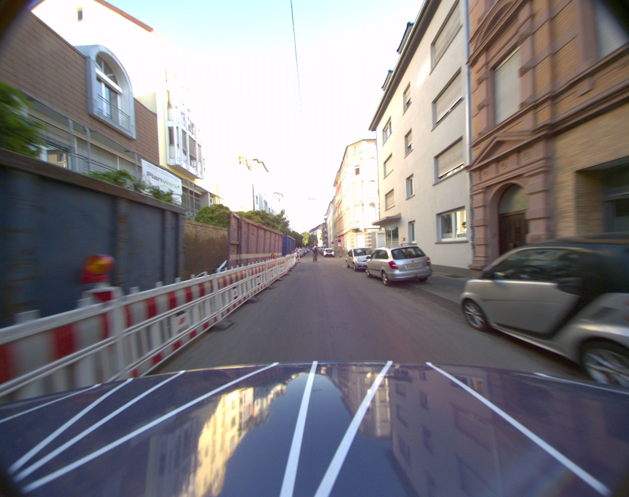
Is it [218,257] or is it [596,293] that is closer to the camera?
[596,293]

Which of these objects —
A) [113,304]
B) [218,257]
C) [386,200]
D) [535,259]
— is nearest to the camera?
[113,304]

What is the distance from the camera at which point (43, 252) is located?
1.95 metres

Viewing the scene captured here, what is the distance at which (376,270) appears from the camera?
944 centimetres

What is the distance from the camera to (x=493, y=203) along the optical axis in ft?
23.9

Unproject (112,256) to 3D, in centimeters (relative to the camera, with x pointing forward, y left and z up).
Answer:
(262, 241, -7)

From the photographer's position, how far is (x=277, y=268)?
36.7 ft

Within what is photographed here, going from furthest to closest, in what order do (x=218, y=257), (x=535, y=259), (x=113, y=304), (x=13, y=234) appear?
1. (x=218, y=257)
2. (x=535, y=259)
3. (x=113, y=304)
4. (x=13, y=234)

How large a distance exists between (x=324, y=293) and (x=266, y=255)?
12.2ft

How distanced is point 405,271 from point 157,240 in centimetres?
705

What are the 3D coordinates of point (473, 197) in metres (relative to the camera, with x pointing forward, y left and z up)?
(8.19, -5.83, 1.99)

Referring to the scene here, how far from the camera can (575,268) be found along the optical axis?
2.40 meters

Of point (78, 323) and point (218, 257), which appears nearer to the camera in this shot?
point (78, 323)

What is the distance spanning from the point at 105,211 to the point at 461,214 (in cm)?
1096

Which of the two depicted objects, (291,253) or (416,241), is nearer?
(416,241)

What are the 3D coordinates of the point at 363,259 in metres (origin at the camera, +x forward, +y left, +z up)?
(13.39, -2.90, -0.54)

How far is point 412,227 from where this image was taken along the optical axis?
557 inches

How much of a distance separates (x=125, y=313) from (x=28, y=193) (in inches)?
50.6

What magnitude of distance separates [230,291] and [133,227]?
109 inches

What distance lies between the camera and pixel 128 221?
9.58 feet

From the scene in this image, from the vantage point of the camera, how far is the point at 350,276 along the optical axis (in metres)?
12.7

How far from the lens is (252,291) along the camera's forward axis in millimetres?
7162

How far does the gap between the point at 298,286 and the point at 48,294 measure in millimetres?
7965
